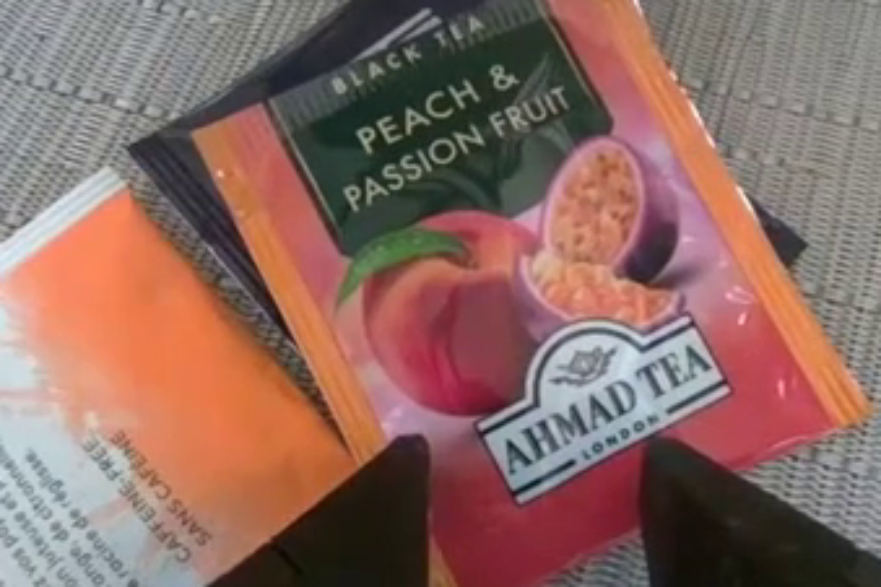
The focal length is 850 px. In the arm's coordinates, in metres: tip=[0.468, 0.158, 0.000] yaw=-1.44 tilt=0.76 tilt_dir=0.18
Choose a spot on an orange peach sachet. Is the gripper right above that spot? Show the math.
Orange peach sachet: pixel (531, 279)
Spot straight below the gripper: (544, 500)
Error right in the image ≈ -0.001 m
Error up in the image ≈ 0.027 m
Image right, in the arm's axes = (cos(yaw), sin(yaw)) = (cos(-1.44), sin(-1.44)) = (0.130, -0.991)
Image up, in the arm's axes = (-sin(yaw), cos(yaw)) = (0.991, 0.130)
Move = error right * image right + error up * image up = -0.001 * (0.130, -0.991) + 0.027 * (0.991, 0.130) = (0.027, 0.005) m
Goal = tip + move = (0.468, 0.158) + (0.027, 0.005) = (0.495, 0.163) m
Distance to move = sqrt(0.027^2 + 0.005^2) = 0.027 m
Lined up (within 0.02 m)? 0.027 >= 0.02, so no
